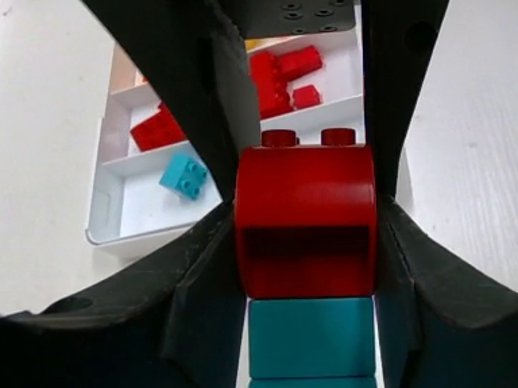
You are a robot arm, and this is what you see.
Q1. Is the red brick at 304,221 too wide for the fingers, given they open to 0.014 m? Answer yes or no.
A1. yes

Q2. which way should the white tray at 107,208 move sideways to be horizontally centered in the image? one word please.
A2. right

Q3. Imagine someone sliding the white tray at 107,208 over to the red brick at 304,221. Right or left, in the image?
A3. right

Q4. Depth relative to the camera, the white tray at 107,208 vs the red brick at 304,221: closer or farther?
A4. farther

